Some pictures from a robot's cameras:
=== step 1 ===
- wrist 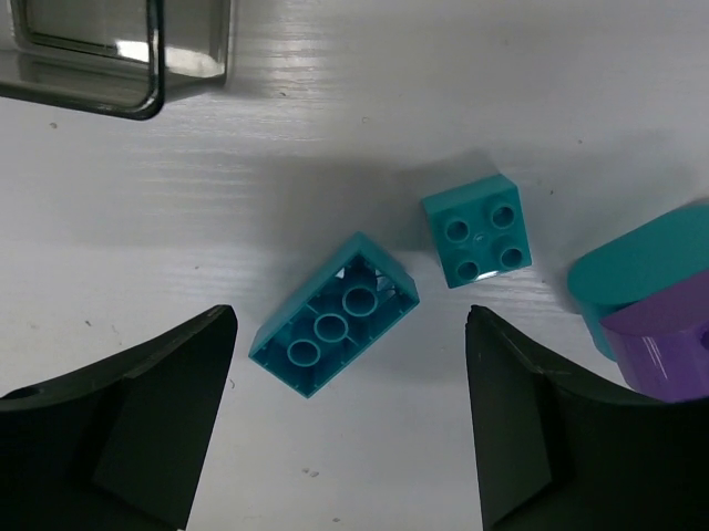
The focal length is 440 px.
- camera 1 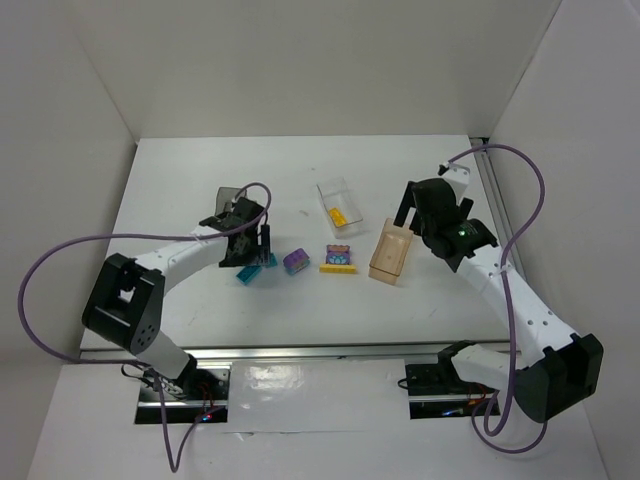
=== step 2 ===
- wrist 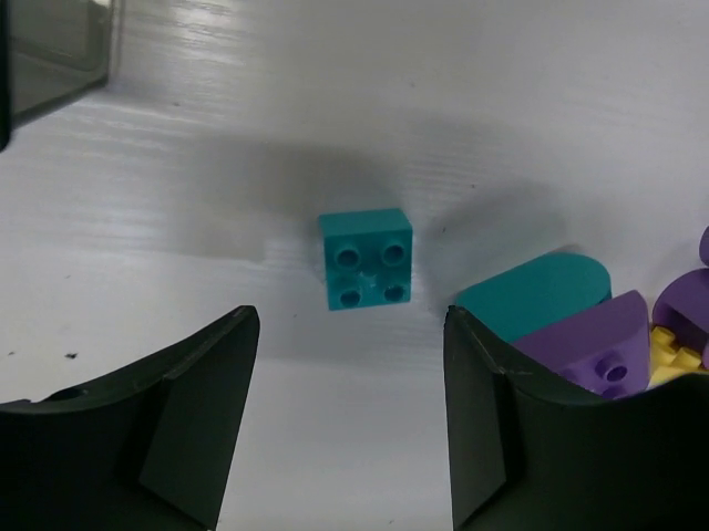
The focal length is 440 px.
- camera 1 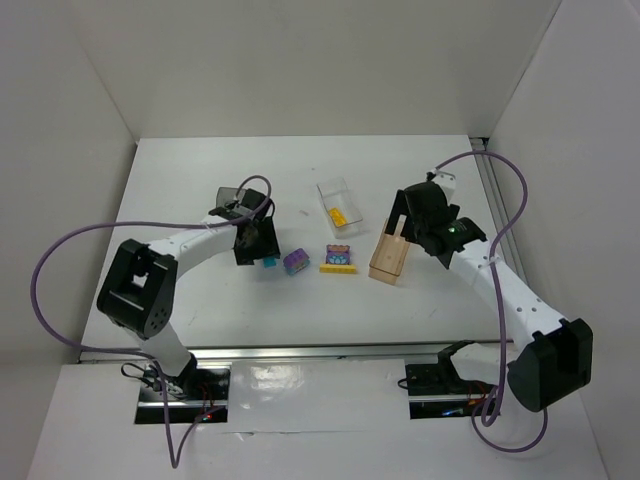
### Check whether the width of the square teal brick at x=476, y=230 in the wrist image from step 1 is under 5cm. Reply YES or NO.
YES.

